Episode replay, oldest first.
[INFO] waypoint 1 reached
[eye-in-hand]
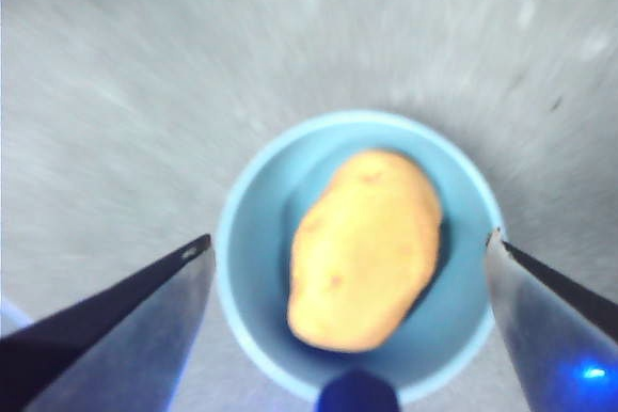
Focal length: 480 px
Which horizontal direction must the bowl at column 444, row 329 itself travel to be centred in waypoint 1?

left

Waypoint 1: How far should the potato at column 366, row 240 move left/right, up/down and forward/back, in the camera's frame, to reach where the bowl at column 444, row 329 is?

right by 35 mm / down by 42 mm / forward by 13 mm

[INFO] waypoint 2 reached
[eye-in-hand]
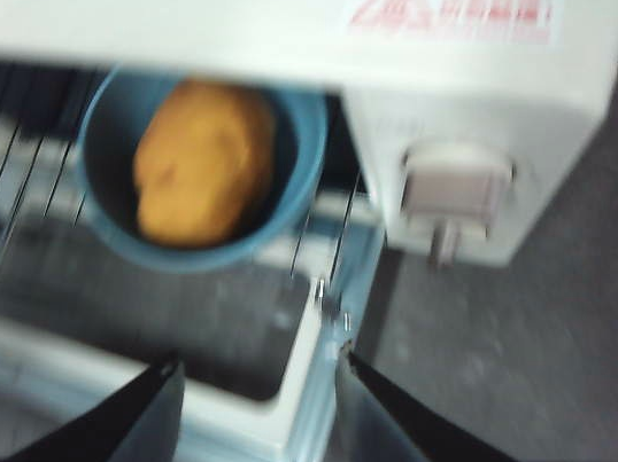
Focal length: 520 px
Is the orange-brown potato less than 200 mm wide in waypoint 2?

yes

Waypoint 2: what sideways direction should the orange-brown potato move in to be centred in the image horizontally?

right

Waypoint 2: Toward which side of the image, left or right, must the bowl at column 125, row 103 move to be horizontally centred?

right

